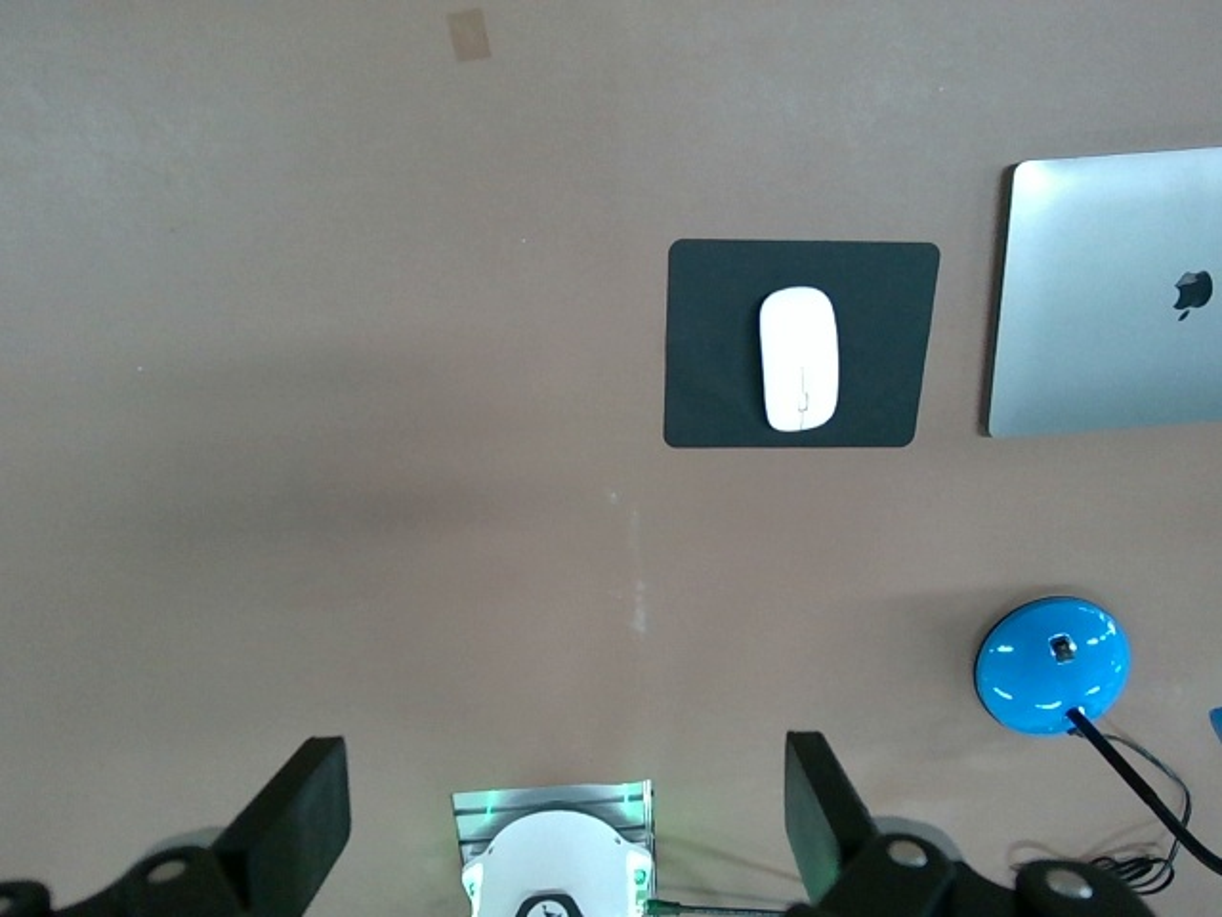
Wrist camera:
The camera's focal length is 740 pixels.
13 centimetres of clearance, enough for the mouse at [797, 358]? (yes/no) Yes
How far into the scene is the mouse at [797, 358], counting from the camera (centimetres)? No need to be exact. ~56 centimetres
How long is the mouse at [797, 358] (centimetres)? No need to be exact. ~11 centimetres
